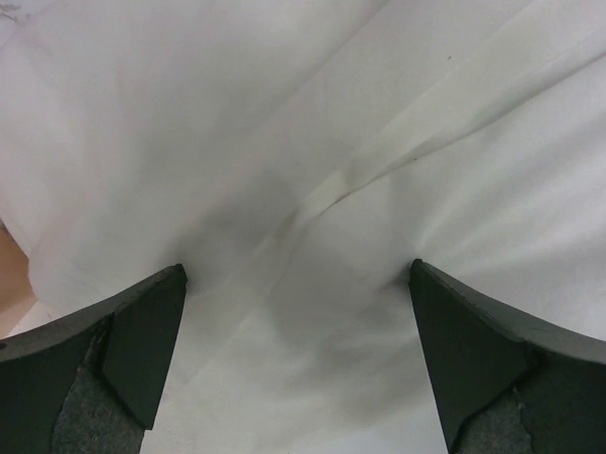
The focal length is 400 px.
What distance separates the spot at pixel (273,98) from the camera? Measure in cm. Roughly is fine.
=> 14
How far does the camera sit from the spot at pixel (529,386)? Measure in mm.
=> 73
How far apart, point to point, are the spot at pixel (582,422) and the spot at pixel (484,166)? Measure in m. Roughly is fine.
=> 0.09
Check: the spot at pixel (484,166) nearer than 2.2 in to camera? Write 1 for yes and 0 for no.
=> 0
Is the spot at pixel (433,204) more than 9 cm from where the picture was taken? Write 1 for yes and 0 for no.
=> 1
